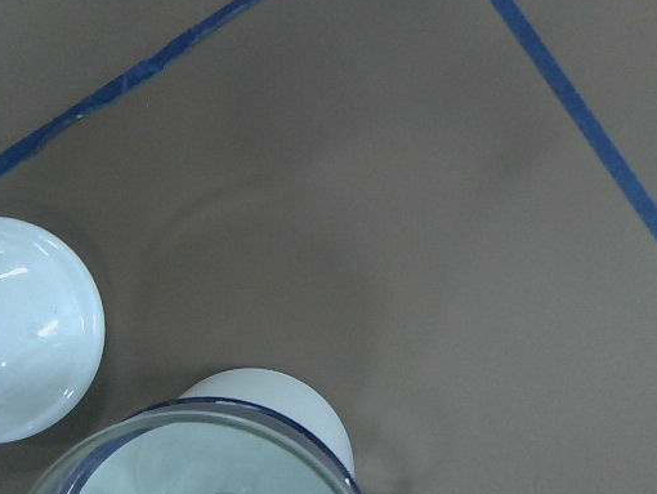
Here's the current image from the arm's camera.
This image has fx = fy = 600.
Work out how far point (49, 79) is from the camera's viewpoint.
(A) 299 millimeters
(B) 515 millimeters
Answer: A
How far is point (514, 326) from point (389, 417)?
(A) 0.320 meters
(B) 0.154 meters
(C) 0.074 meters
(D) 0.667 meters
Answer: C
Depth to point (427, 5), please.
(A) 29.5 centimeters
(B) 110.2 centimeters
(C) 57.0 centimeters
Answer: A
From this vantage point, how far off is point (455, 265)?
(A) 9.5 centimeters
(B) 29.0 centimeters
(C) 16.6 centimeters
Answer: B
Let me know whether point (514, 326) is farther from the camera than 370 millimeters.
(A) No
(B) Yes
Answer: A
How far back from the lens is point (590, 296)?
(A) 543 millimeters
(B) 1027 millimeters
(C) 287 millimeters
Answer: C
